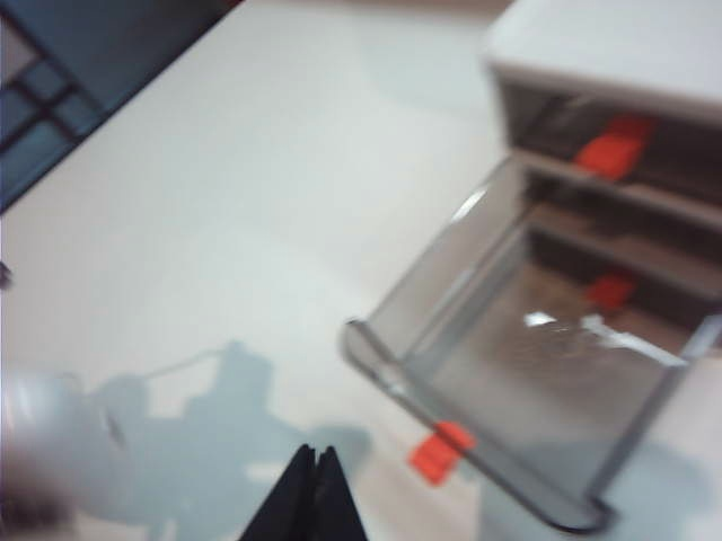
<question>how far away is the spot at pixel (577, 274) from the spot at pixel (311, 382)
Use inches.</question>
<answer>Straight line: 7.1 in.</answer>
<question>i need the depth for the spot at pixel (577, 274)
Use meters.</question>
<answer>The depth is 0.296 m.</answer>
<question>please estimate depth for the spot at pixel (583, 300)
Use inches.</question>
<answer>Close to 11.9 in.</answer>
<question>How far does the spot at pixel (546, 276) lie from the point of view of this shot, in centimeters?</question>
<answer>About 32.0 cm.</answer>
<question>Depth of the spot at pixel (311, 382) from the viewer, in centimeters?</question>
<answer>The camera is 34.3 cm from the spot at pixel (311, 382).</answer>
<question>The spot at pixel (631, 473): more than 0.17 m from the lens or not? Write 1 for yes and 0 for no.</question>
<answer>1</answer>
